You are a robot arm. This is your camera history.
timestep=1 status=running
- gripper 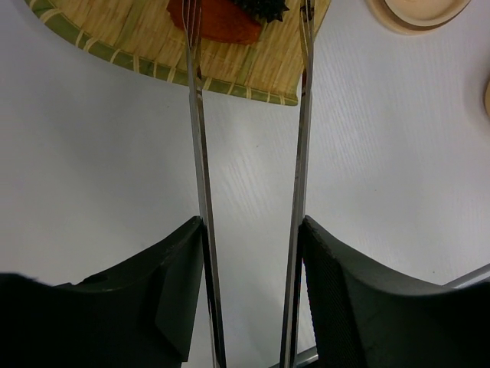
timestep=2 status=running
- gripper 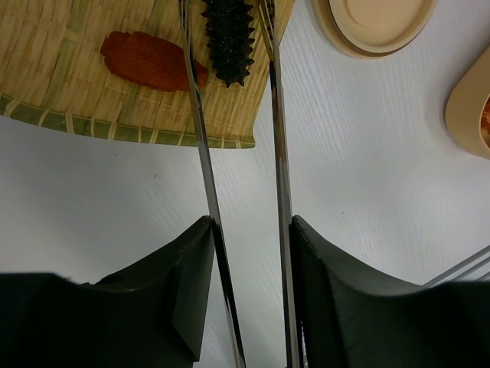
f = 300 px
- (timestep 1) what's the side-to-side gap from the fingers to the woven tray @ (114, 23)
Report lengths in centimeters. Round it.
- Left: 10 centimeters.
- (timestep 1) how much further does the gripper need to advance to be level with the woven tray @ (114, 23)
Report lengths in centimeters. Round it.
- Approx. 14 centimeters.
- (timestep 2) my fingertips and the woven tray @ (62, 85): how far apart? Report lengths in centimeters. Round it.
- Approx. 15 centimeters.
